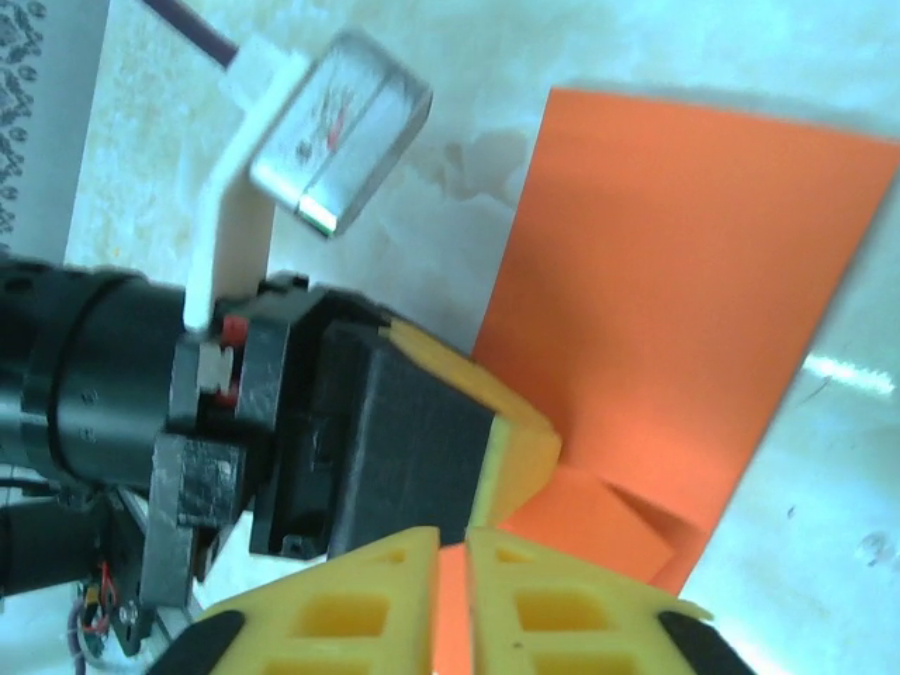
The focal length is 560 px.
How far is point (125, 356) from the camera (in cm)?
12.8
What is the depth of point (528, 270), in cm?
18.6
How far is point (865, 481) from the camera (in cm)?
12.3
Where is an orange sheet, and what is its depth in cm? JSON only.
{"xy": [685, 238], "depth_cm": 15.1}
